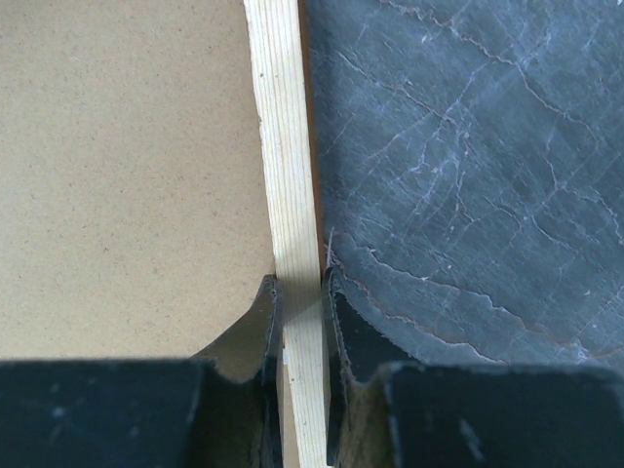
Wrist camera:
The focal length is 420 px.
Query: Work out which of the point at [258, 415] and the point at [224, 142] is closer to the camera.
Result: the point at [258, 415]
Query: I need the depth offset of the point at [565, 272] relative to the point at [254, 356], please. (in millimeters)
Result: 74 mm
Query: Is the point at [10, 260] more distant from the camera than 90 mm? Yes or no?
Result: yes
